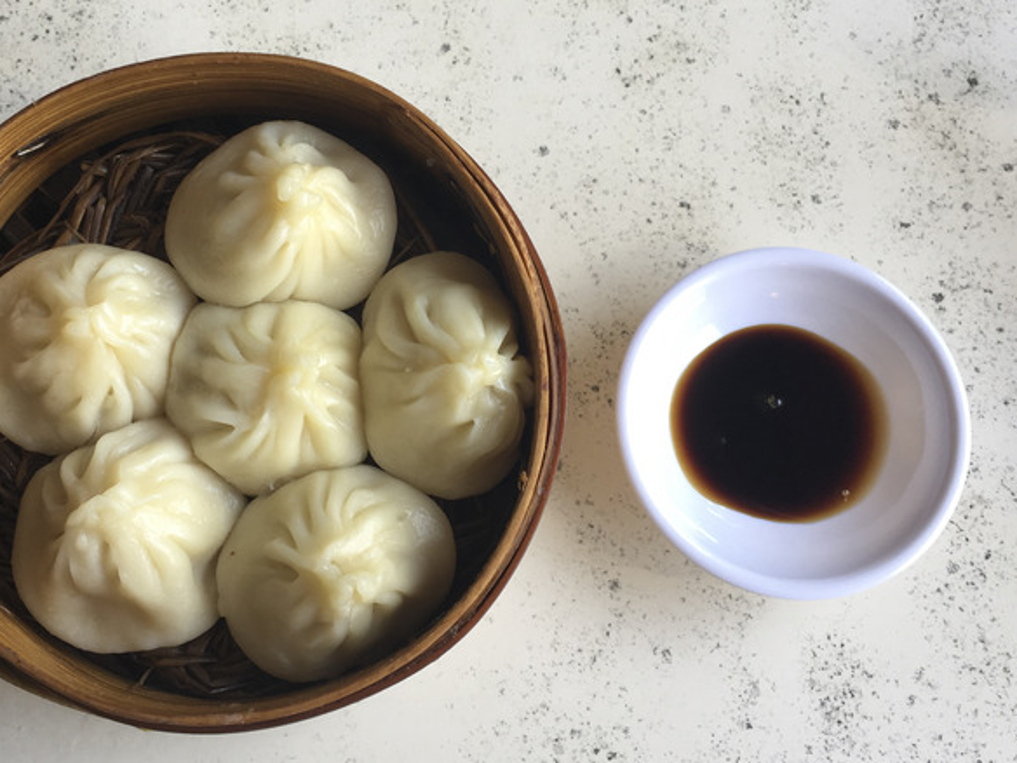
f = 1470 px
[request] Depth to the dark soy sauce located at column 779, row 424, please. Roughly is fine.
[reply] 0.43 m
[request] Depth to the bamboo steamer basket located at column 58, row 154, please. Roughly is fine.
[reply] 0.41 m
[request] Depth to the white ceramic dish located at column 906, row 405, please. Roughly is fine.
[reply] 0.42 m
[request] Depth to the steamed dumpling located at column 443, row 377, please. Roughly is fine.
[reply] 0.38 m
